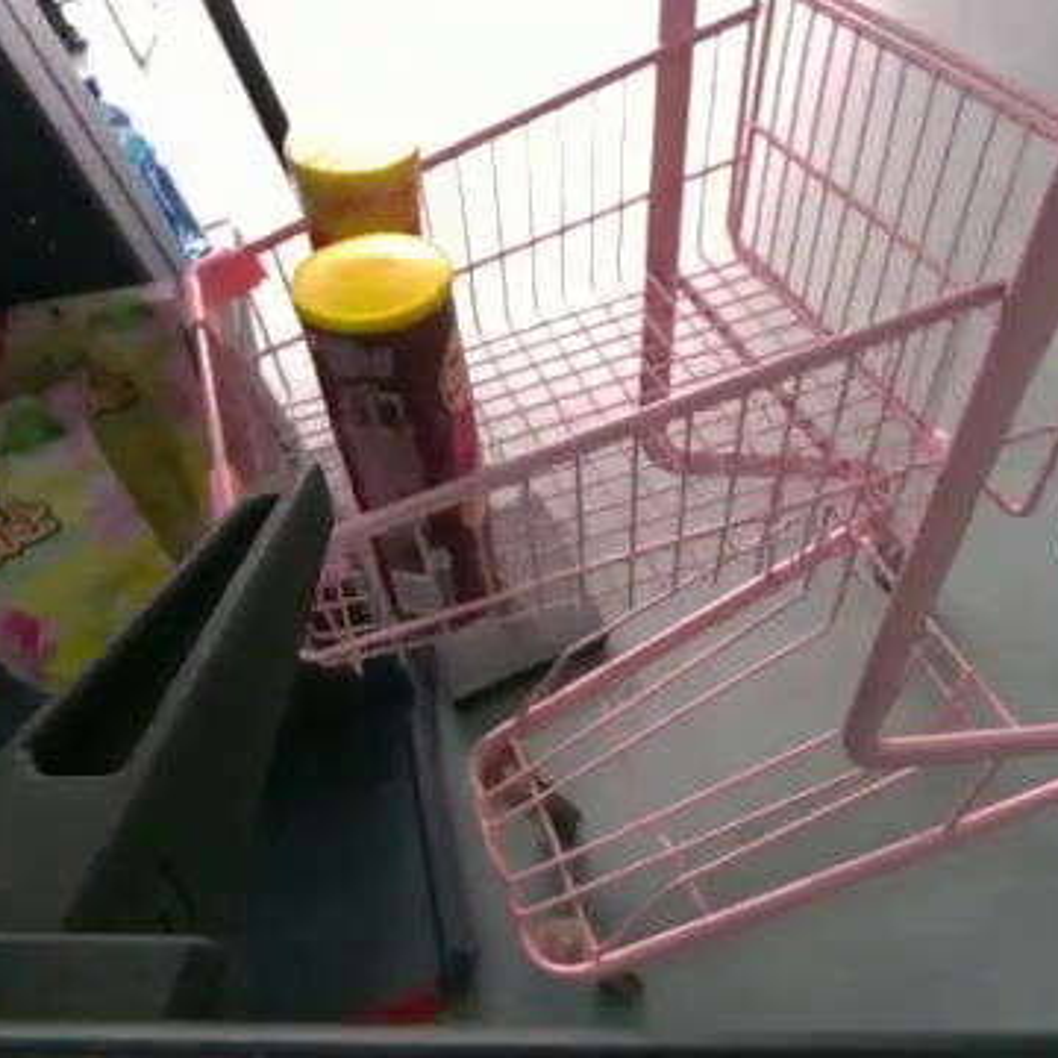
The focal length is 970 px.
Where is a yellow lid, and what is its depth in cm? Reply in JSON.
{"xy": [371, 283], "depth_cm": 40.3}
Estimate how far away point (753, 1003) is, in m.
0.96
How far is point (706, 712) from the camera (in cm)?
115.5
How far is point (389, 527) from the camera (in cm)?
43.4
